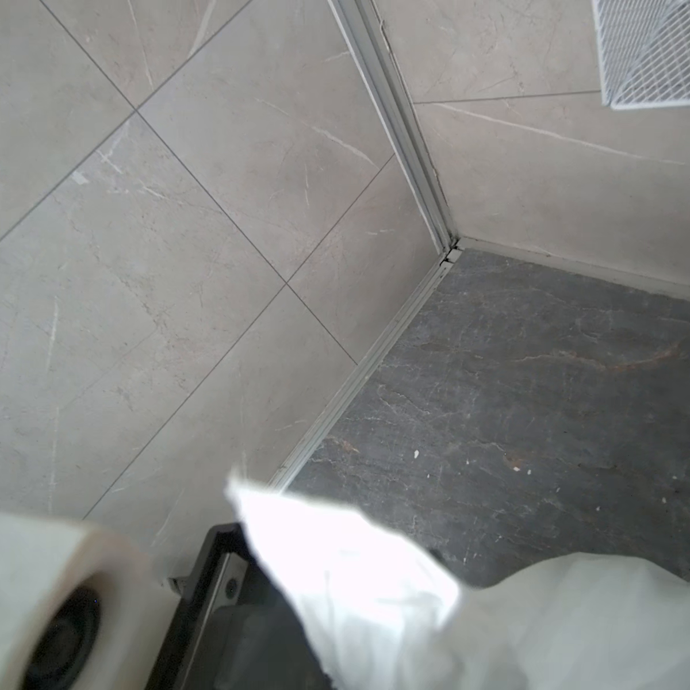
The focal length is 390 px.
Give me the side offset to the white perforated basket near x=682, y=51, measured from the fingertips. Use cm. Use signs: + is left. -20.2
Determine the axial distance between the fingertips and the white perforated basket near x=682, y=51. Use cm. 25.2
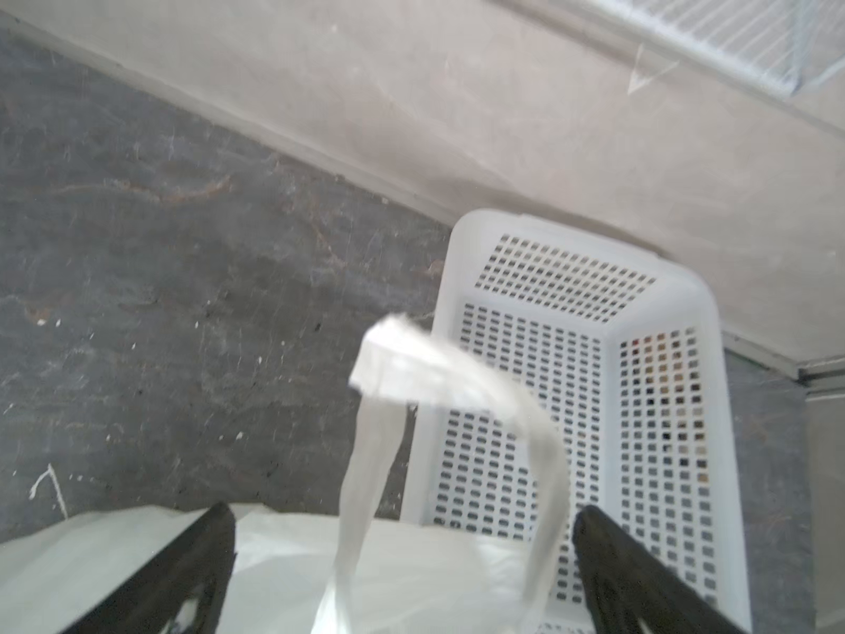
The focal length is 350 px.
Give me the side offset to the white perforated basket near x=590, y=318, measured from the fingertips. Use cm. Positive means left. -20.4
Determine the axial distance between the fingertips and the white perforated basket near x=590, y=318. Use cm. 30.7
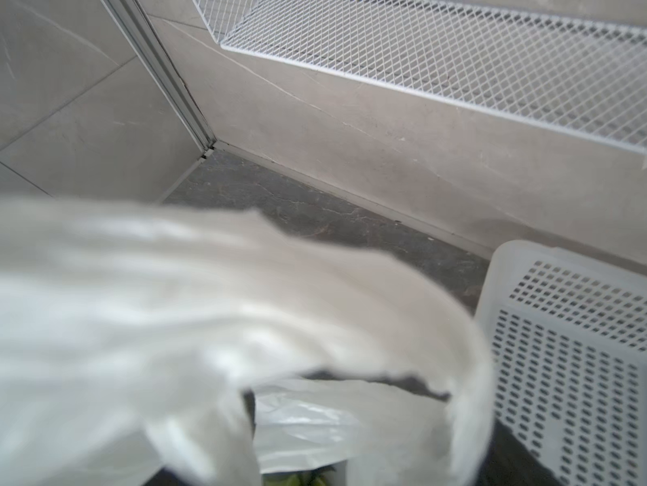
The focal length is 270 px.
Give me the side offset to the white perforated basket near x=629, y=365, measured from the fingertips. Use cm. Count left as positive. -35.1
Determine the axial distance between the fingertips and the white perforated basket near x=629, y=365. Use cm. 19.0
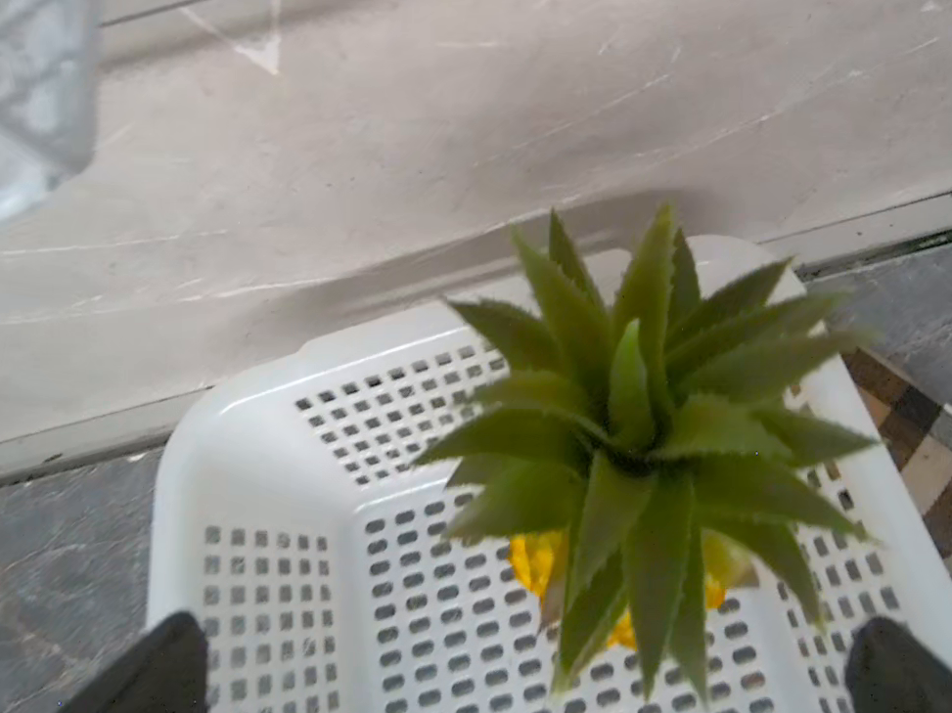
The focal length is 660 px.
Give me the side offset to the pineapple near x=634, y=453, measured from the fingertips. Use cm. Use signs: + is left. -2.0
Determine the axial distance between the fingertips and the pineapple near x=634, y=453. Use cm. 5.2
